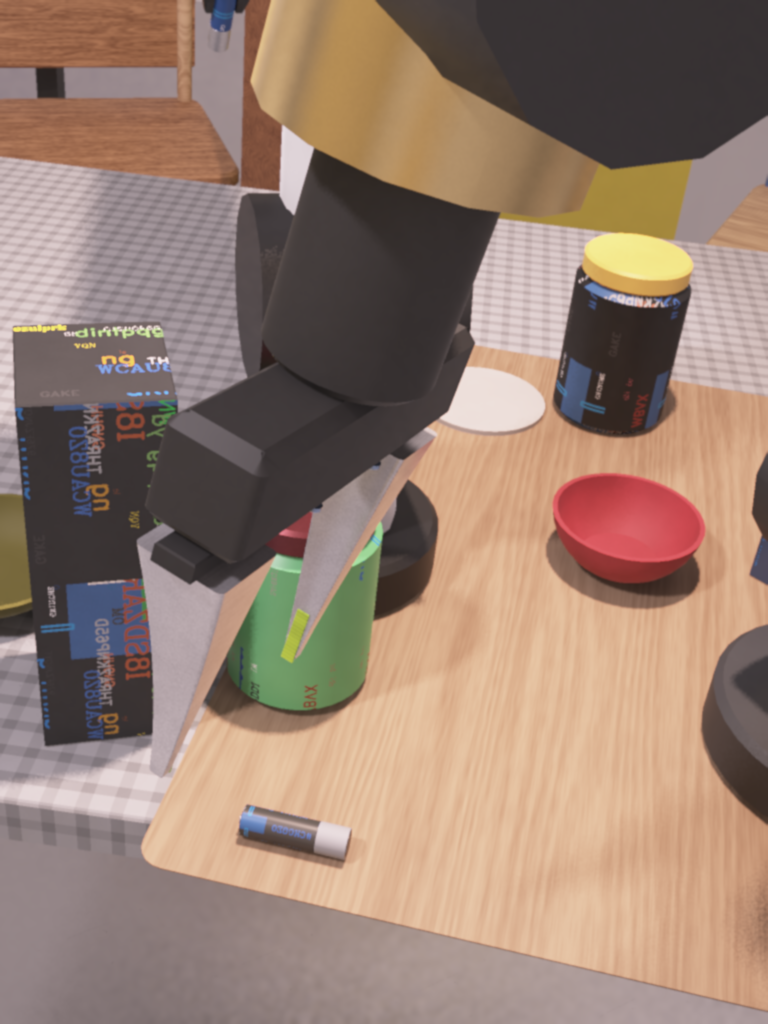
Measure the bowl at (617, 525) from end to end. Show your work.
Real span ≈ 8.9 cm
Opposite edges: (552, 504), (695, 551)
Span in pixels = √((695 - 552)² + (551 - 504)²) = 151 px
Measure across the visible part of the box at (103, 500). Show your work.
Real span ≈ 20.3 cm
Opposite edges: (88, 323), (125, 736)
Span in pixels = √((125 - 88)² + (736 - 323)²) = 415 px
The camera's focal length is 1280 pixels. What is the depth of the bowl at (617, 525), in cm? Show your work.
Depth = focal length · real span / span in pixels = 1280 · 8.9 / 151 = 75.4 cm
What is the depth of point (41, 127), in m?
2.281
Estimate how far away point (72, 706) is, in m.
0.611
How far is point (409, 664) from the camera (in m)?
0.693
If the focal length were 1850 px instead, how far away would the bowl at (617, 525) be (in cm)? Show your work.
Depth = focal length · real span / span in pixels = 1850 · 8.9 / 151 = 109.0 cm
